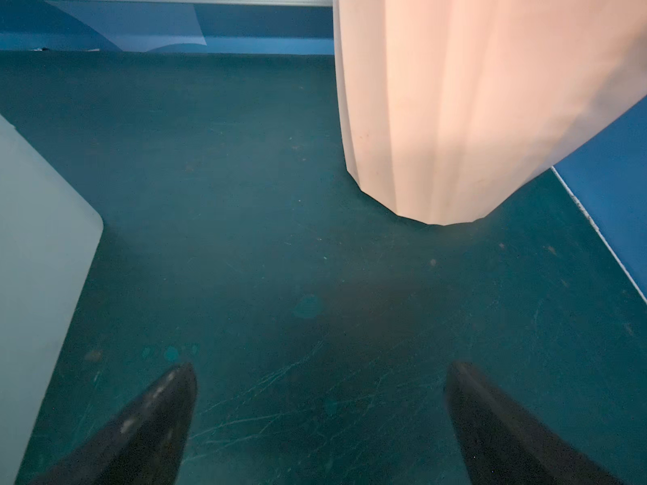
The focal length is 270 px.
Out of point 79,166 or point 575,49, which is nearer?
point 575,49

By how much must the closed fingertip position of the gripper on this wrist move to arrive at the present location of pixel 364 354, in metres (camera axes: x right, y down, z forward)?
(0.028, 0.017, 0.074)

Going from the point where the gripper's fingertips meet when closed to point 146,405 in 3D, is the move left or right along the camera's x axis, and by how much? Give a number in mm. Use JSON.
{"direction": "left", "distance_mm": 43}

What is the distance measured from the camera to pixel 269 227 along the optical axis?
0.21 m

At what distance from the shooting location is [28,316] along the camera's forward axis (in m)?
0.14

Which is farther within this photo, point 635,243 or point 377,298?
point 635,243

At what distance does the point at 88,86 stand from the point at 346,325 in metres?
0.37

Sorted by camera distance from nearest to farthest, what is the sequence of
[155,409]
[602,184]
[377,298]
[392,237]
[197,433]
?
[155,409] < [197,433] < [377,298] < [392,237] < [602,184]

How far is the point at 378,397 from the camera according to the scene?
6.29 inches

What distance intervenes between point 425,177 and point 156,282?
0.19 metres

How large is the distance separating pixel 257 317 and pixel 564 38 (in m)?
0.19

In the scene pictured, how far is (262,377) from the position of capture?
16.0 cm

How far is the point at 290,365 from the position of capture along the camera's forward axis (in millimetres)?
164

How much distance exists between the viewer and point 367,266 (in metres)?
0.20

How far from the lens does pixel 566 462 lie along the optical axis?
0.200ft

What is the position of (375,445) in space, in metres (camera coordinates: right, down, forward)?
(0.027, 0.100, 0.148)

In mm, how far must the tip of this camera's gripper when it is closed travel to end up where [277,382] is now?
73

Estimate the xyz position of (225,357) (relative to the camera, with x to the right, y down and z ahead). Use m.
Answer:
(-0.059, 0.064, 0.164)

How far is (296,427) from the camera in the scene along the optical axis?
14.9cm

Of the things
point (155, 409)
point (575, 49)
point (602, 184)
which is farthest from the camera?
point (602, 184)

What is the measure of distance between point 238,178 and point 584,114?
0.730 feet

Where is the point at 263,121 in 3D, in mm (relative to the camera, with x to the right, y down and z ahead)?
(-63, -118, 280)

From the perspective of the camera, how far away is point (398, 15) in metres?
0.11

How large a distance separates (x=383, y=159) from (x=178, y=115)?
0.746 feet

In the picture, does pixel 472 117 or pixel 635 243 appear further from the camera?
pixel 635 243

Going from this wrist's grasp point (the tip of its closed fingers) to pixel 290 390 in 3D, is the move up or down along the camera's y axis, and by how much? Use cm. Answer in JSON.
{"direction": "down", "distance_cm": 3.2}
